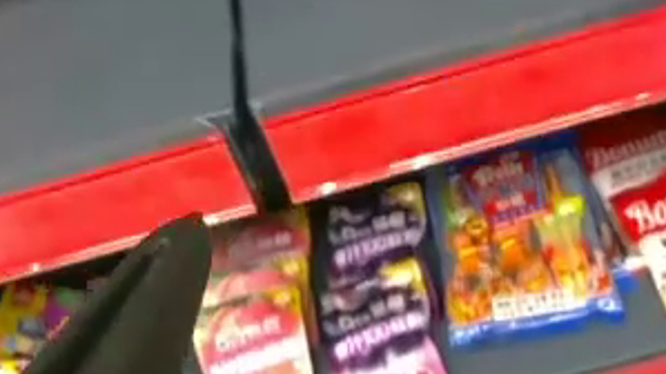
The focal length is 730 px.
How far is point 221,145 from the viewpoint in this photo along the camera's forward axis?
1.084ft

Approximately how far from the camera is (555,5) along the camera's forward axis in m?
0.307

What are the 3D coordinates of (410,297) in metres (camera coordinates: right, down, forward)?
(0.076, 0.106, 0.690)

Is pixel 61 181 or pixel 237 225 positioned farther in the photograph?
pixel 237 225

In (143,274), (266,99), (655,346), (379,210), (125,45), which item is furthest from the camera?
(379,210)

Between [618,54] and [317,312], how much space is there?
1.557 ft

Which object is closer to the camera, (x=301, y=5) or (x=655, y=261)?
(x=301, y=5)

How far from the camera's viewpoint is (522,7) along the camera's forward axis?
0.313 meters

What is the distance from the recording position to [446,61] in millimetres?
310

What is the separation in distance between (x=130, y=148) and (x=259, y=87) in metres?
0.062

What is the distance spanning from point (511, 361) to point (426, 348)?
0.078m

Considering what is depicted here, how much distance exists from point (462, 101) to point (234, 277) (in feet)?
1.570

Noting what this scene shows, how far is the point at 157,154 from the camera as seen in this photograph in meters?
0.338

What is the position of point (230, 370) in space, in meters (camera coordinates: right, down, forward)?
(-0.096, 0.176, 0.699)

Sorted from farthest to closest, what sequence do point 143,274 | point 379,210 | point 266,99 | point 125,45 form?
point 379,210, point 125,45, point 266,99, point 143,274

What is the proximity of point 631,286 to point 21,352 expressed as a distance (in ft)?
2.088

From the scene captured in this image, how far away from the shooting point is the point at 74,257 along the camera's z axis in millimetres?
365

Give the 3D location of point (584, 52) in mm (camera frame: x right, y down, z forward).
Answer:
(105, -56, 301)

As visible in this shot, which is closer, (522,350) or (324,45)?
(324,45)

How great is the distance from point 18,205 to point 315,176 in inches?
5.33

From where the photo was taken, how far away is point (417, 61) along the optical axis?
313 mm

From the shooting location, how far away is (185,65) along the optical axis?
0.360m

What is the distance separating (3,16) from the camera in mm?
439
